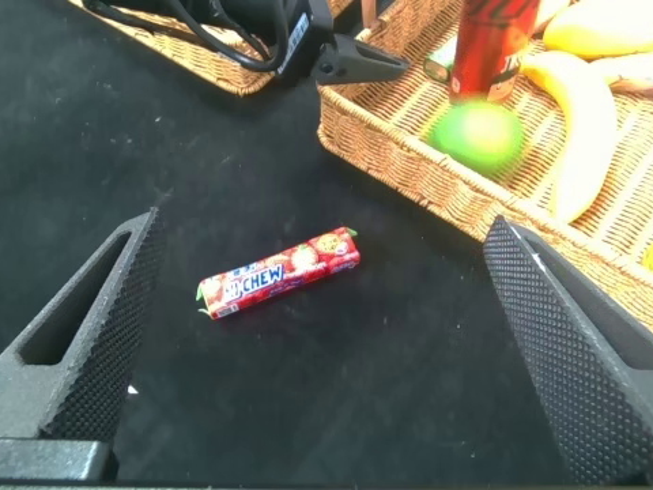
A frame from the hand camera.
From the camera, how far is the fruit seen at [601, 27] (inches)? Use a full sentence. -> The camera sees the fruit seen at [601, 27] at a depth of 15.9 inches.
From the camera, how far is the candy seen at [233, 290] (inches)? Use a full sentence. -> The camera sees the candy seen at [233, 290] at a depth of 13.4 inches.
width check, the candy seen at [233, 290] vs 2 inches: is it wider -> no
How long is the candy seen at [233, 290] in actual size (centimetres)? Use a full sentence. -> In the real world, the longest dimension of the candy seen at [233, 290] is about 12.5 centimetres.
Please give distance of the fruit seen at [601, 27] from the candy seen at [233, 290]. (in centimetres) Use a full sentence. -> Taking depth into account, the fruit seen at [601, 27] and the candy seen at [233, 290] are 41.2 centimetres apart.
